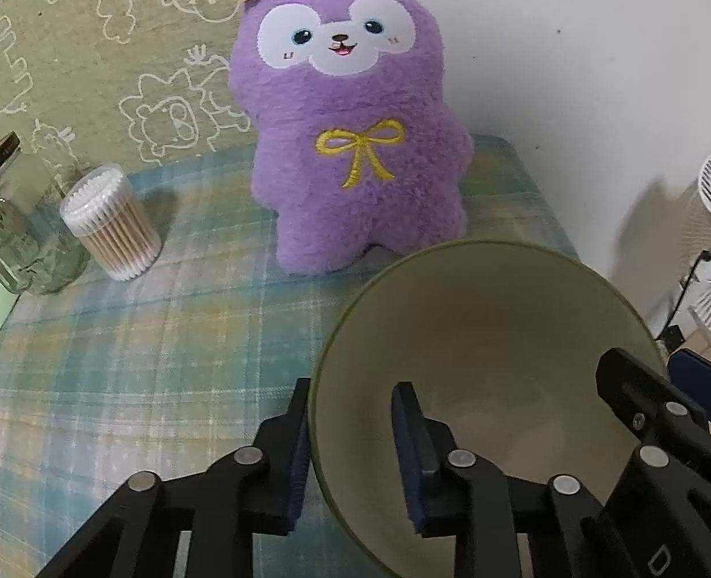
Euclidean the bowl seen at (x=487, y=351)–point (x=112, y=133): 36cm
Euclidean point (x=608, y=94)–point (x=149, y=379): 48cm
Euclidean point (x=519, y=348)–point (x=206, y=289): 19cm
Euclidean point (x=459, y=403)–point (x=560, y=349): 5cm
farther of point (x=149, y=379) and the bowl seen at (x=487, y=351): Point (x=149, y=379)
